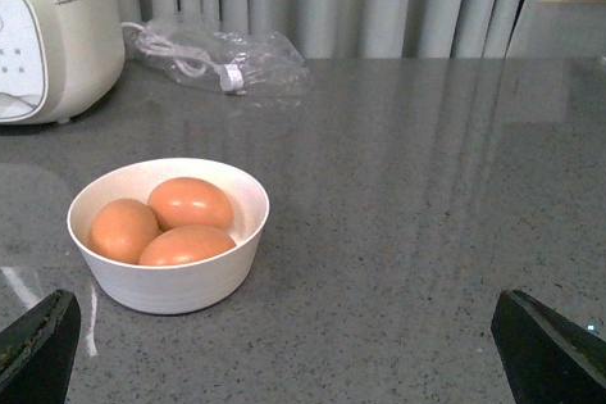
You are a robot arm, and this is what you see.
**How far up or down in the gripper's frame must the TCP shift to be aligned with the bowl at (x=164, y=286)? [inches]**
4.1 down

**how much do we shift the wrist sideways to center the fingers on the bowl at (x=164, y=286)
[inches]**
1.8 left

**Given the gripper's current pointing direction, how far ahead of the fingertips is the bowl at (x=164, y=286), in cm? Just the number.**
12.5

